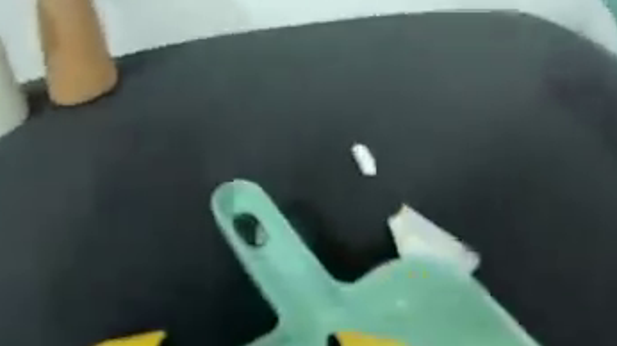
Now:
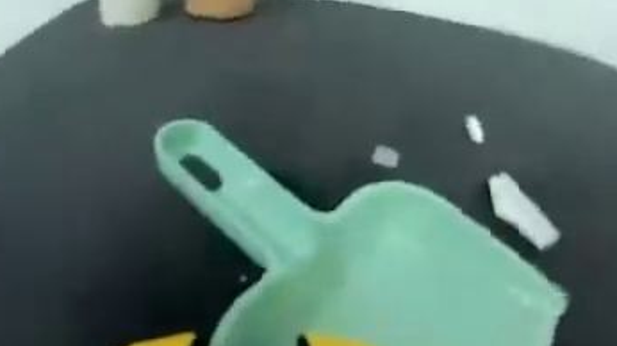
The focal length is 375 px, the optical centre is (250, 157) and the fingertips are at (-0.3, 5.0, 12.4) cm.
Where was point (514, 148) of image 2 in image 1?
[416, 156]
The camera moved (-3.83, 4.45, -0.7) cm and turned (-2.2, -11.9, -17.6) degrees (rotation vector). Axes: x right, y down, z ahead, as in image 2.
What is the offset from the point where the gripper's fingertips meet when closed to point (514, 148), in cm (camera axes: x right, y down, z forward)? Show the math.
Match in image 1: (416, 156)
Lens distortion: too large to triangulate
Depth ≈ 23.8 cm
Right of the camera ≈ 20.4 cm
Down from the camera ≈ -0.7 cm
From the fingertips = (right, down, depth) - fingertips = (20.4, -0.7, 23.8) - (-0.3, 5.0, 12.4) = (20.7, -5.7, 11.4) cm
Would closing now pinch that exact spot? no
